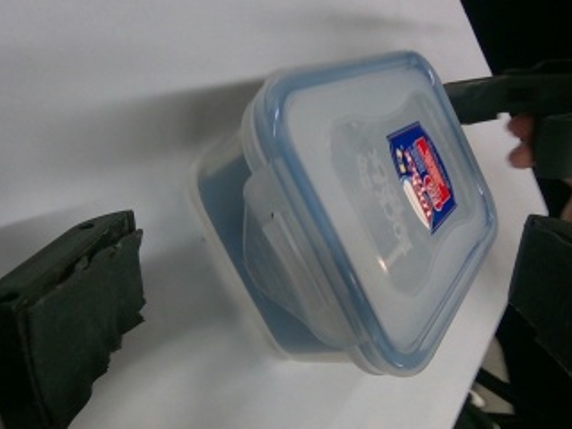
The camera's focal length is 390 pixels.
Operator: what's the real distance the container seen at [358, 215] to the spot at [322, 18]
In cm, please. No need to be exact. Write numbers in words.
Robot: Sixteen centimetres.
Operator: How far away from the viewer does the container seen at [358, 215] sit, in cm? No need to be exact. Write numbers in words.
Robot: Eleven centimetres.
Operator: Is the spot at [426, 210] in front of the spot at [322, 18], as seen from the camera?
Robot: Yep.
Operator: how far is it the spot at [426, 210] to the spot at [247, 61]
In cm, please. No need to be exact. Write numbers in words.
Robot: Ten centimetres.
Operator: Compare the spot at [218, 201] with the spot at [467, 233]: which one is closer to the camera?
Robot: The spot at [218, 201].
Operator: How far do you reckon the spot at [218, 201] is from the spot at [467, 233], in cm? No need to be exact. Write numbers in words.
Robot: Ten centimetres.
Operator: What's the distance between the spot at [192, 74] and the spot at [258, 158], in cm? No need to be exact. Write numbers in words.
Robot: Seven centimetres.
Operator: Tell me which of the spot at [192, 74] and the spot at [247, 61] sits nearer to the lens.
Robot: The spot at [192, 74].
